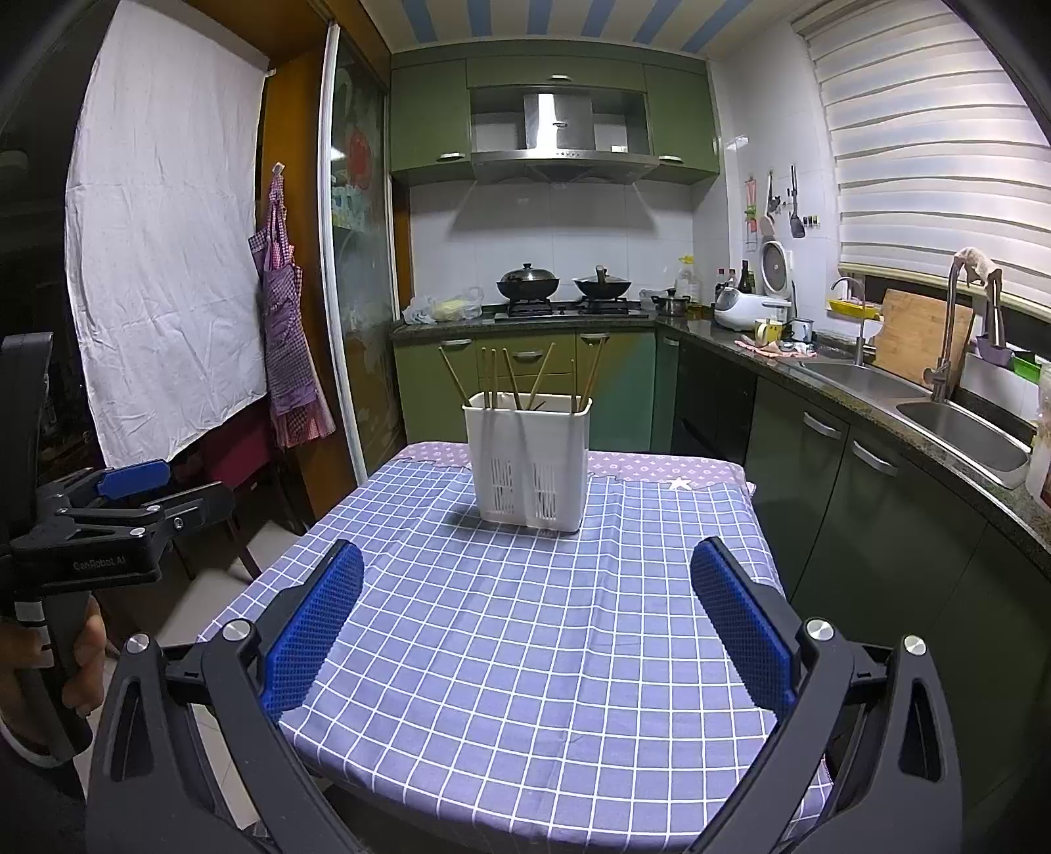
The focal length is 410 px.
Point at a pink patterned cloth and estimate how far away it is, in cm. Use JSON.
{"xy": [698, 472], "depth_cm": 60.4}
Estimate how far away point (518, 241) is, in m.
2.149
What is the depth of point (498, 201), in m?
2.060
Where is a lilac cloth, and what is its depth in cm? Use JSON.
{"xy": [512, 689], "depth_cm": 28.7}
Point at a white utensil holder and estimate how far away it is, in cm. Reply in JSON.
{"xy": [527, 458], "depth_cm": 46.2}
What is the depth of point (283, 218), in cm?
111.2
